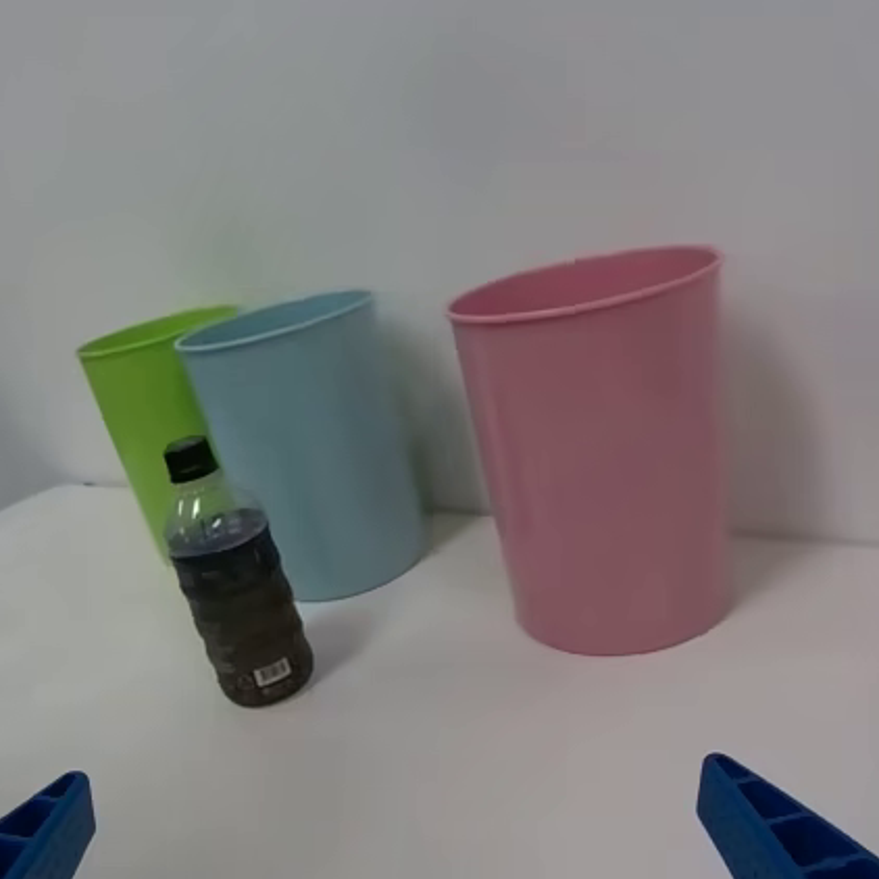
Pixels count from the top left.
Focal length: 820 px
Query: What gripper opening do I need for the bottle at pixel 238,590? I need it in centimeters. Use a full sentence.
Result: A gripper closing on the bottle at pixel 238,590 needs an opening of about 6.5cm.
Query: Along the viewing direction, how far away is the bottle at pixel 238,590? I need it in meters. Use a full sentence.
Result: The bottle at pixel 238,590 appears at a camera distance of 0.520m.
